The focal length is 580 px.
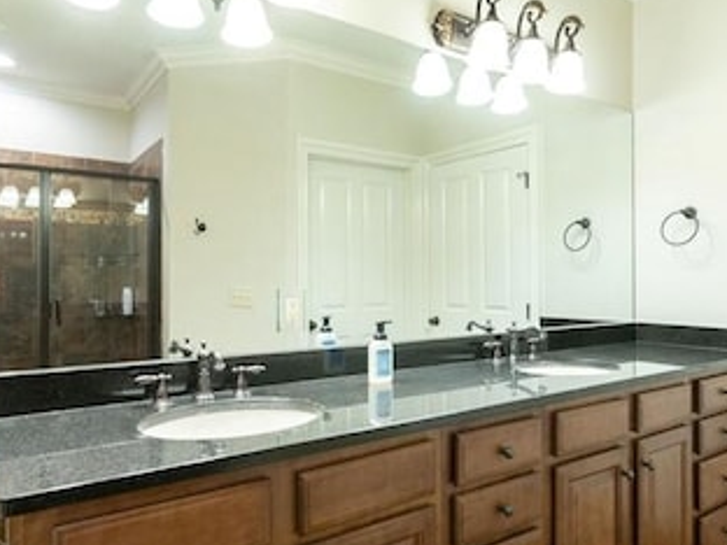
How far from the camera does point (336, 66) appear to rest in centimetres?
199

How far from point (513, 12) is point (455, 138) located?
539 mm

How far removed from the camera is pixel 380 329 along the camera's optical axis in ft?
6.19

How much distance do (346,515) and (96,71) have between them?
126 centimetres

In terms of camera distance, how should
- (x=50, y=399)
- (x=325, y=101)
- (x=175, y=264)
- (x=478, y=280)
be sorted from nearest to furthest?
(x=50, y=399) → (x=175, y=264) → (x=325, y=101) → (x=478, y=280)

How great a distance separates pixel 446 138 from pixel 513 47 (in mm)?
436

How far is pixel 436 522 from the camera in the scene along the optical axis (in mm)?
1241

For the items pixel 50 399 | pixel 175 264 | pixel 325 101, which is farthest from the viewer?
pixel 325 101

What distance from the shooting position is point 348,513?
3.65ft

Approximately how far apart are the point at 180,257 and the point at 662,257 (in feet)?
6.92

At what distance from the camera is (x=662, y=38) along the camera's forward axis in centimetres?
268

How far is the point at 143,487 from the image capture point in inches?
35.2

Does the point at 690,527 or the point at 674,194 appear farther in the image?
the point at 674,194

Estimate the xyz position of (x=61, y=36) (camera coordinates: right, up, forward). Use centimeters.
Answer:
(-74, 57, 152)

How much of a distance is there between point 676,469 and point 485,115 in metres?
1.50

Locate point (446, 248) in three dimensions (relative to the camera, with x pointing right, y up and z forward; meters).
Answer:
(0.33, 0.09, 2.27)

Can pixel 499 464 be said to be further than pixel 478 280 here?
No

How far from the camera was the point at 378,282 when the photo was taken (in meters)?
2.04

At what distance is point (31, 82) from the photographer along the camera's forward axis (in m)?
1.46

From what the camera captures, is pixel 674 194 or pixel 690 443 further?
pixel 674 194

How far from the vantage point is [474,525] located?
4.26 ft

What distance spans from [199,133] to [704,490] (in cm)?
208

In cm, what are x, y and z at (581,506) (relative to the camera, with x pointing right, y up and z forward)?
(61, -66, 153)
